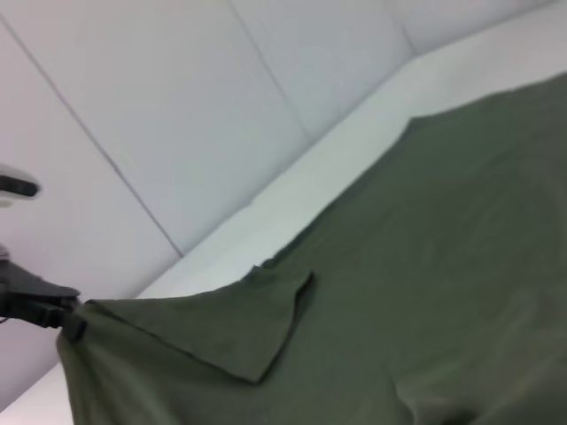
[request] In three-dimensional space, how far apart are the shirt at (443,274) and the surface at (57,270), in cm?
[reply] Roughly 65.8 centimeters.
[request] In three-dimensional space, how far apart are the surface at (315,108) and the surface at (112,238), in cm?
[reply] Roughly 51.7 centimeters.
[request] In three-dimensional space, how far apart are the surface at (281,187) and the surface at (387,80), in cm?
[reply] Roughly 44.9 centimeters.
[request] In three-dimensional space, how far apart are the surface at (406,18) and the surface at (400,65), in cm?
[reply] Roughly 10.8 centimeters.
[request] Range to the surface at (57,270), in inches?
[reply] Roughly 34.7 inches.
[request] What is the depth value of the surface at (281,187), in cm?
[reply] Roughly 100.9 centimeters.
